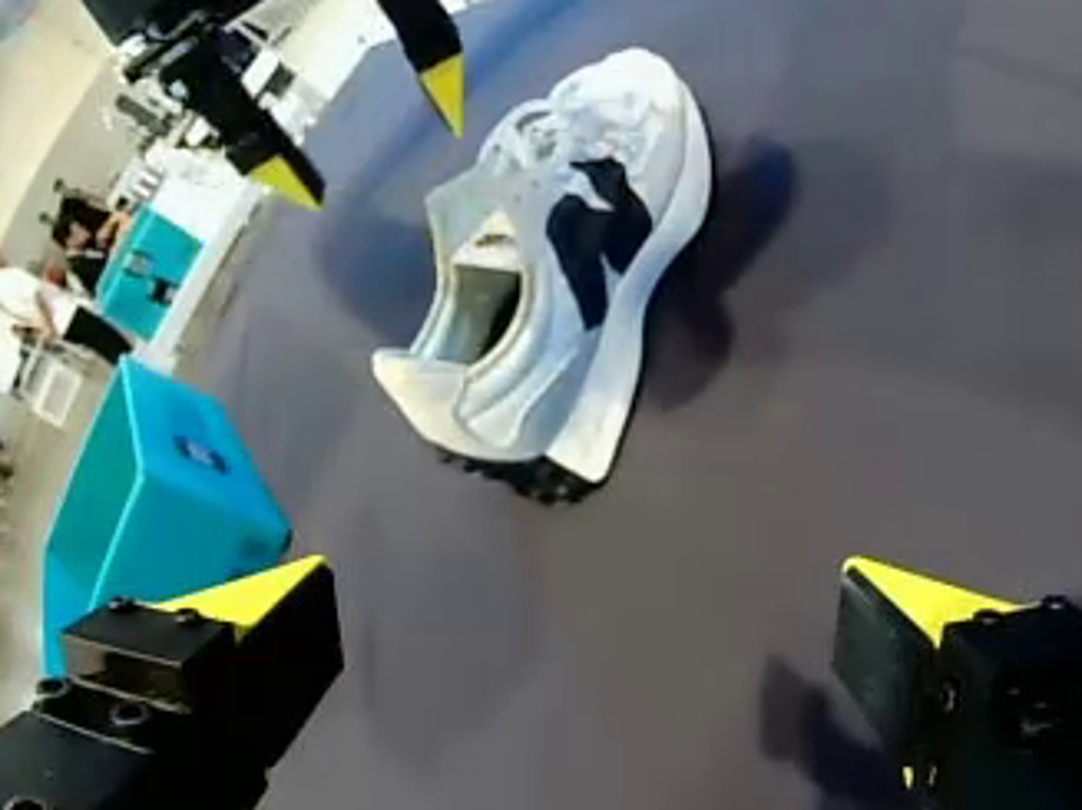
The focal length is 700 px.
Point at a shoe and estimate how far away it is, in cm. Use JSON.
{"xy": [584, 193], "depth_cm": 35.4}
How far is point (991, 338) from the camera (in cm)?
25.9
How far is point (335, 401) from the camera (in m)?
0.582
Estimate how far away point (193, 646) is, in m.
0.064
